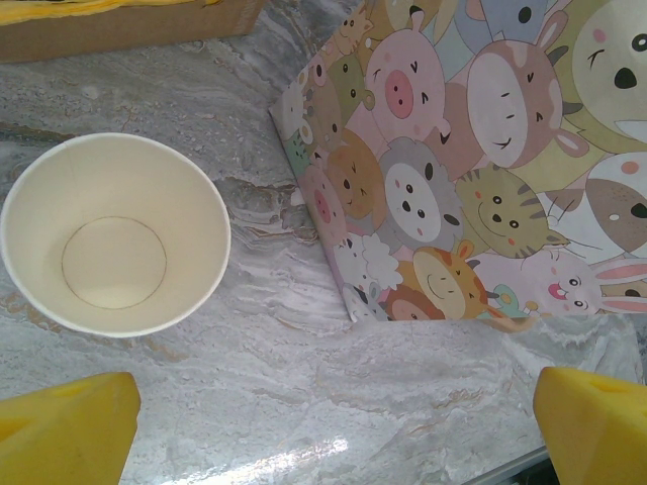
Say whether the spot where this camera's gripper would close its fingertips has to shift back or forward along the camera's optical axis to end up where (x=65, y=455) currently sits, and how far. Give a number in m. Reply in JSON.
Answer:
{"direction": "back", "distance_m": 0.023}

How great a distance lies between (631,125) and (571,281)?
2.87 inches

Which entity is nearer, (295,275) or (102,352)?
(102,352)

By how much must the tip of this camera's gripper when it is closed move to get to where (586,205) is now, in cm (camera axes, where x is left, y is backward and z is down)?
(-10.2, -6.4, -5.0)

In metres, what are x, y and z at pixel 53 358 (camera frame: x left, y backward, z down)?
(0.175, -0.250, 0.073)

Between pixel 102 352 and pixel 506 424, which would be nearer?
pixel 102 352

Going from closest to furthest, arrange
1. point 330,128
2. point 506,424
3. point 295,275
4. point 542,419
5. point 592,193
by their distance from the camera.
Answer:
1. point 542,419
2. point 592,193
3. point 330,128
4. point 295,275
5. point 506,424

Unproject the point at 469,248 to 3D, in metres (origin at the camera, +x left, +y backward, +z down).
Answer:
(-0.076, -0.213, 0.003)

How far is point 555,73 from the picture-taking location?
0.485 ft

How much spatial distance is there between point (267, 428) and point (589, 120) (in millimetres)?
292

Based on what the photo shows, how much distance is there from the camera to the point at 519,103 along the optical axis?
0.163 m

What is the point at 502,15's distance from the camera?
0.159 meters

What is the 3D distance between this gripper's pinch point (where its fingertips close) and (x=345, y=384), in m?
0.275

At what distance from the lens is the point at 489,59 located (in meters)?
0.167

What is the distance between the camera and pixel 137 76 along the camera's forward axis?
305mm

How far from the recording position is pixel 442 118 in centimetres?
19.8

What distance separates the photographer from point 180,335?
0.952 ft

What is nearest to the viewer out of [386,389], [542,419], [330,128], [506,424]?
[542,419]

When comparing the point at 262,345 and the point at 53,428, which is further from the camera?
the point at 262,345

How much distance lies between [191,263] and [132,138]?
79 mm

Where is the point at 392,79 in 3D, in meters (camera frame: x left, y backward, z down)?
(-0.035, -0.218, -0.091)

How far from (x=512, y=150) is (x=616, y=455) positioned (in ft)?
0.441

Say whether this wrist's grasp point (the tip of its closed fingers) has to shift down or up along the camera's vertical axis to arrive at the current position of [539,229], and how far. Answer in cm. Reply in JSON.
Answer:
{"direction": "up", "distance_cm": 4.1}

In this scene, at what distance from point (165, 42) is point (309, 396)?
0.313m

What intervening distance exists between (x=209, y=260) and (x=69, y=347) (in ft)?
0.439

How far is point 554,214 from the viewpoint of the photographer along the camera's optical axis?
0.169 meters

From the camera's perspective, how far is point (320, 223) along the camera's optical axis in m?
0.343
